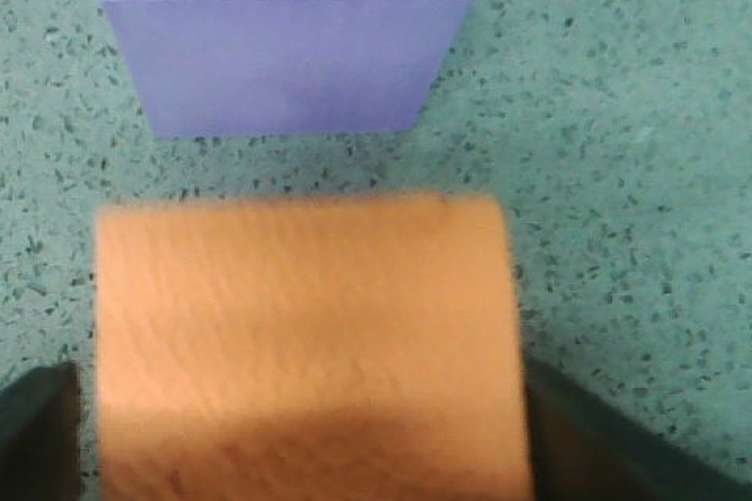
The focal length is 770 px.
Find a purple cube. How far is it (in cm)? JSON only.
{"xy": [269, 10], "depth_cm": 12.6}
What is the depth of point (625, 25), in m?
0.19
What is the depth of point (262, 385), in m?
0.11
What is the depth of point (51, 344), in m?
0.17
